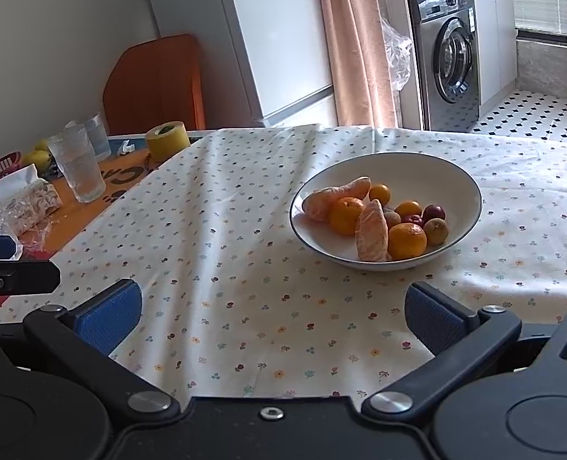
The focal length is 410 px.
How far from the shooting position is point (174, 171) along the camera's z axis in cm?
67.4

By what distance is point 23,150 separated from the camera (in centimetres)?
123.2

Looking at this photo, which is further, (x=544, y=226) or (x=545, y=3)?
(x=545, y=3)

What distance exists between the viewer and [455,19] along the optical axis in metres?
1.70

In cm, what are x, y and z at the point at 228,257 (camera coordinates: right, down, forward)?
(-6.3, 3.2, 46.6)

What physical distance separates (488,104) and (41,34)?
7.678 feet

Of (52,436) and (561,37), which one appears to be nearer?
(52,436)

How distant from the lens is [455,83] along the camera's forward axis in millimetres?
1850

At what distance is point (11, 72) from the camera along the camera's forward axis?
3.650ft

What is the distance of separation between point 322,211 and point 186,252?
170 mm

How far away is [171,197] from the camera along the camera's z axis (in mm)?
609

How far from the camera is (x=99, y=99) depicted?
137.9 centimetres

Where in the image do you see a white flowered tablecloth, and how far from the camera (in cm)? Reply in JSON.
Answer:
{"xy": [236, 261], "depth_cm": 45.5}

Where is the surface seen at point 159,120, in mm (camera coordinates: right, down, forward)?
(-421, -365, 1314)

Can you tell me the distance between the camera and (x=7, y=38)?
105.9 centimetres

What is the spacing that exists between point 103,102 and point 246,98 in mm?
594

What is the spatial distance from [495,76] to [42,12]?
7.863 feet

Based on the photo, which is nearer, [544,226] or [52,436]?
[52,436]
